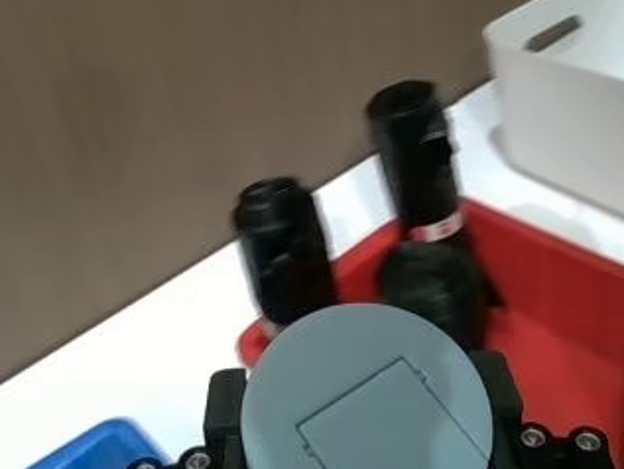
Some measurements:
Query: camera distance: the surface at (18,73) less than the surface at (298,233)? Yes or no?
Result: No.
Query: Do you think the surface at (479,30) or the surface at (477,334) is closer to the camera?
Result: The surface at (477,334) is in front.
Query: I'd like the distance from the camera to the surface at (392,300). [meters]
Result: Looks like 0.292 m.
Query: how far is it the surface at (473,172) to the surface at (477,334)
[meters]
Result: The distance is about 0.348 m.
Query: Of the two, the surface at (473,172) and the surface at (619,418), which one is farther back?
Result: The surface at (473,172) is the farther one.
